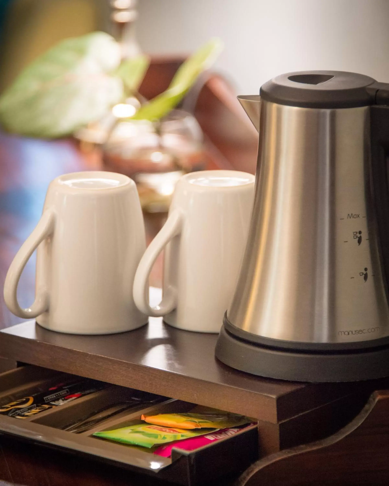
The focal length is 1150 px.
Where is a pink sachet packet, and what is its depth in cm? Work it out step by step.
Location: (196, 441)
Edge pixels: (154, 453), (251, 425)
Span in pixels = √((251 - 154)² + (453 - 425)²) = 101 px
Physical span ≈ 6.0 cm
Depth = focal length · physical span / span in pixels = 1150 · 6.0 / 101 = 68.3 cm
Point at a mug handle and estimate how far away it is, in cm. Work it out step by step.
Location: (19, 267)
Edge pixels: (18, 317), (45, 211)
Span in pixels = √((45 - 18)² + (317 - 211)²) = 109 px
Physical span ≈ 7.3 cm
Depth = focal length · physical span / span in pixels = 1150 · 7.3 / 109 = 77.0 cm
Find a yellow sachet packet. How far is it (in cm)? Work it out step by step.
Location: (198, 420)
Edge pixels: (142, 420), (251, 421)
Span in pixels = √((251 - 142)² + (421 - 420)²) = 109 px
Physical span ≈ 6.7 cm
Depth = focal length · physical span / span in pixels = 1150 · 6.7 / 109 = 70.7 cm
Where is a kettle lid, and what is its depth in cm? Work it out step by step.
Location: (319, 89)
Edge pixels: (260, 89), (370, 91)
Span in pixels = √((370 - 260)² + (91 - 89)²) = 110 px
Physical span ≈ 6.5 cm
Depth = focal length · physical span / span in pixels = 1150 · 6.5 / 110 = 68.0 cm
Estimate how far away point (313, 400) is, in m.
0.68
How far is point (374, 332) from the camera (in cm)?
69.1
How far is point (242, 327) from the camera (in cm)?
70.7
